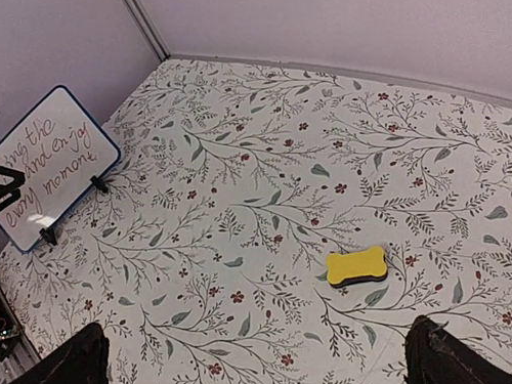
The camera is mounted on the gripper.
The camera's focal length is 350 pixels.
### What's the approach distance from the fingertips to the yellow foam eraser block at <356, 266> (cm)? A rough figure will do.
around 23 centimetres

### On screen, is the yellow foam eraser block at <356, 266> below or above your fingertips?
above

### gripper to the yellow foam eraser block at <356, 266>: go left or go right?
right

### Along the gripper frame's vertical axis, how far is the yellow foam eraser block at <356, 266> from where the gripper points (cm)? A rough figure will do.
18 centimetres down

